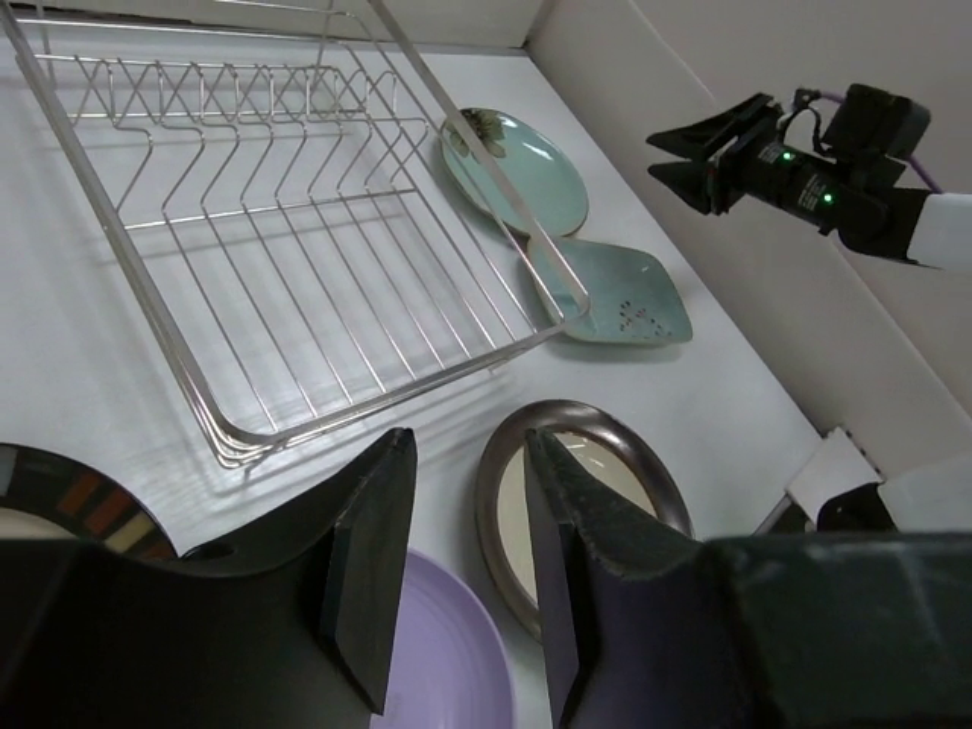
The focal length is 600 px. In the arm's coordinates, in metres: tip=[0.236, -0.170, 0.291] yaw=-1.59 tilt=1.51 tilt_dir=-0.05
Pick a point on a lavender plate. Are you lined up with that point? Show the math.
Lavender plate: at (450, 679)
Going straight down, the gripper lands at: (267, 640)
Error right in the image ~ 0.117 m
Error up in the image ~ -0.015 m
Image right, in the arm's axes = (cos(yaw), sin(yaw)) = (cos(-1.59), sin(-1.59)) = (-0.019, -1.000)
Image up, in the arm's axes = (-sin(yaw), cos(yaw)) = (1.000, -0.019)
Move = error right * image right + error up * image up = 0.117 * (-0.019, -1.000) + (-0.015) * (1.000, -0.019) = (-0.017, -0.117) m
Goal = tip + move = (0.236, -0.170) + (-0.017, -0.117) = (0.219, -0.287) m
Distance to move = sqrt((-0.017)**2 + (-0.117)**2) = 0.118 m
Lined up (within 0.02 m)? 0.118 >= 0.02, so no
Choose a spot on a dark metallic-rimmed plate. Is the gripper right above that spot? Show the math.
Dark metallic-rimmed plate: at (562, 416)
Going straight down, the gripper lands at: (267, 640)
Error right in the image ~ 0.208 m
Error up in the image ~ 0.197 m
Image right, in the arm's axes = (cos(yaw), sin(yaw)) = (cos(-1.59), sin(-1.59)) = (-0.019, -1.000)
Image up, in the arm's axes = (-sin(yaw), cos(yaw)) = (1.000, -0.019)
Move = error right * image right + error up * image up = 0.208 * (-0.019, -1.000) + 0.197 * (1.000, -0.019) = (0.193, -0.212) m
Goal = tip + move = (0.236, -0.170) + (0.193, -0.212) = (0.429, -0.382) m
Distance to move = sqrt(0.193**2 + (-0.212)**2) = 0.287 m
Lined up (within 0.02 m)? 0.287 >= 0.02, so no
